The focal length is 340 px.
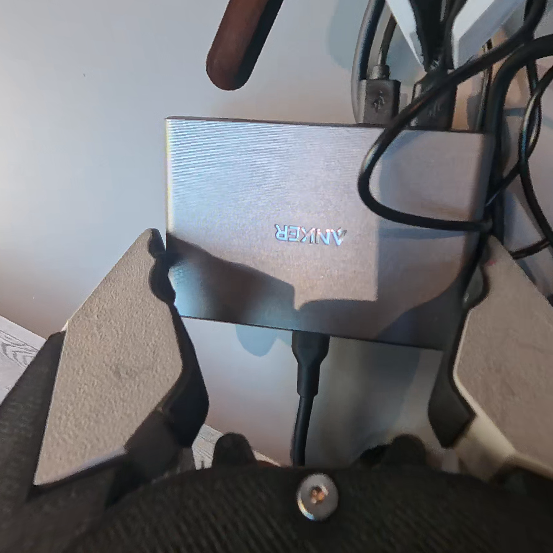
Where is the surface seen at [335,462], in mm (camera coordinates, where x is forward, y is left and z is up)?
(172, -31, -94)

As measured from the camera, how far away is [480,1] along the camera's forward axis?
7.7cm

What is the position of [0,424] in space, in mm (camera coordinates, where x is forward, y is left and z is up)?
(72, 50, -27)

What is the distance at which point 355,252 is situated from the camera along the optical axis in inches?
4.44

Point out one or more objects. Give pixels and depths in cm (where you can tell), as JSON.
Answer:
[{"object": "white tabletop", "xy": [50, 32], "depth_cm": 16.0}, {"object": "black cable", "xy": [307, 372]}, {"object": "grey brushed-metal rectangular hub", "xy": [267, 197], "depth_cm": 11.6}]

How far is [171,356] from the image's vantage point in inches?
3.20

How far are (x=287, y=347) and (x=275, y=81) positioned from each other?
0.12 meters

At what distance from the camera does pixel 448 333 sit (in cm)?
11.2

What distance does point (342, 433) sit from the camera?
16.8 cm

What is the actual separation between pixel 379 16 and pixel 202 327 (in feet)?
0.52

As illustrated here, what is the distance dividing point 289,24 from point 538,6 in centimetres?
9.6

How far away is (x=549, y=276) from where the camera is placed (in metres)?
0.13

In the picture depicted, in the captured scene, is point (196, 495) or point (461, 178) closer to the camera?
point (196, 495)

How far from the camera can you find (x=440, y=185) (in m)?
0.10

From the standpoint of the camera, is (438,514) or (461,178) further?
(461,178)

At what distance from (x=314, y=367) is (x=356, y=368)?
2.9cm

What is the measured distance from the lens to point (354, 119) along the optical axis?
0.14 meters
